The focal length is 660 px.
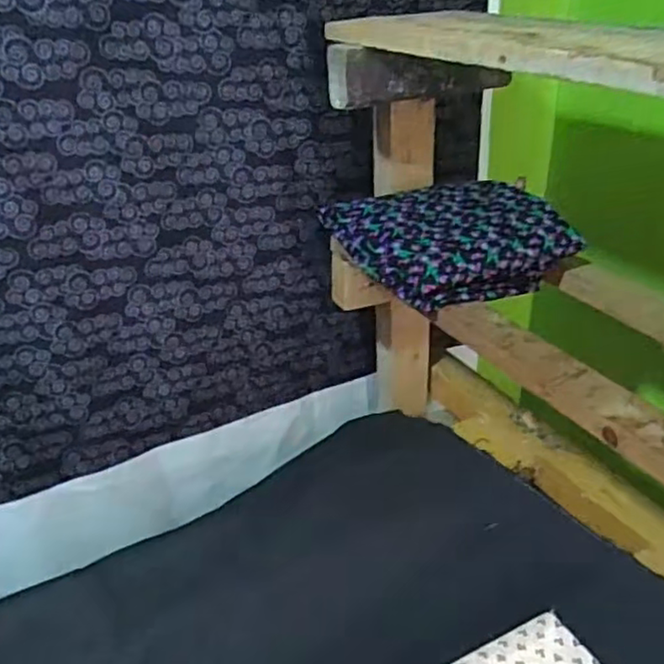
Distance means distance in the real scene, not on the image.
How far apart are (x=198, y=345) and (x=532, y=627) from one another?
45.9cm

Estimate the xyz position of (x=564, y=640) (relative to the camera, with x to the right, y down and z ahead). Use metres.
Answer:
(0.178, 0.236, 0.508)

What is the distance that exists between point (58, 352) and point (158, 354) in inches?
4.27

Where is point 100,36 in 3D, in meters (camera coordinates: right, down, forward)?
(-0.209, -0.266, 0.596)

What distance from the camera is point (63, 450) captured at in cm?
73.8

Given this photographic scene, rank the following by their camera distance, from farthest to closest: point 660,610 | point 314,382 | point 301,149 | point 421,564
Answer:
point 314,382
point 301,149
point 421,564
point 660,610

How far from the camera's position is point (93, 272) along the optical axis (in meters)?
0.680

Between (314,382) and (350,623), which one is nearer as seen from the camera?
(350,623)

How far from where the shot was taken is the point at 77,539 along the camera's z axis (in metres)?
0.793

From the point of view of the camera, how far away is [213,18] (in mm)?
635

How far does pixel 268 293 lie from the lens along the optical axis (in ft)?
2.609

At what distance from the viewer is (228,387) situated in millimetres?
821

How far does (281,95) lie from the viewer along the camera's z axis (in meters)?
0.699

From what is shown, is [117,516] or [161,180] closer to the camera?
[161,180]

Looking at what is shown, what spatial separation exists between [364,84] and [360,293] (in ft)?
0.709

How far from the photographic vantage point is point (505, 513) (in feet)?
2.119

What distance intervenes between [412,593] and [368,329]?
37.2cm

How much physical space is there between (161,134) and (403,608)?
20.06 inches

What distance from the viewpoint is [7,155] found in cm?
59.5

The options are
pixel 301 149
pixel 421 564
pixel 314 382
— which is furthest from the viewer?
pixel 314 382

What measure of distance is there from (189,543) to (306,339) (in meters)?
0.309

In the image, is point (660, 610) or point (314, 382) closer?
point (660, 610)

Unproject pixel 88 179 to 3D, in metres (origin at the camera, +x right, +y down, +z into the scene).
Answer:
(-0.236, -0.148, 0.641)
